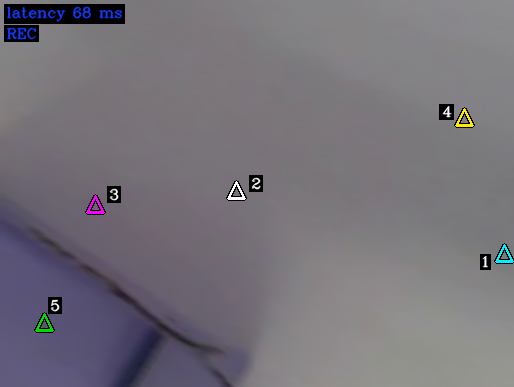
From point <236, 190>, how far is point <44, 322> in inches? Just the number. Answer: 5.5
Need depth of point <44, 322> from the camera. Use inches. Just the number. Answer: 5.8
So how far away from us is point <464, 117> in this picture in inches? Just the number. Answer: 10.6
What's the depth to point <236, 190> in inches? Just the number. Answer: 10.9
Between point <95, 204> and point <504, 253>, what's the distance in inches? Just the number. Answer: 6.1
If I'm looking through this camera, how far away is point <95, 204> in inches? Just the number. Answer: 11.3
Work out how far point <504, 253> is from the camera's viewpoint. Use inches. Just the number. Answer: 10.0
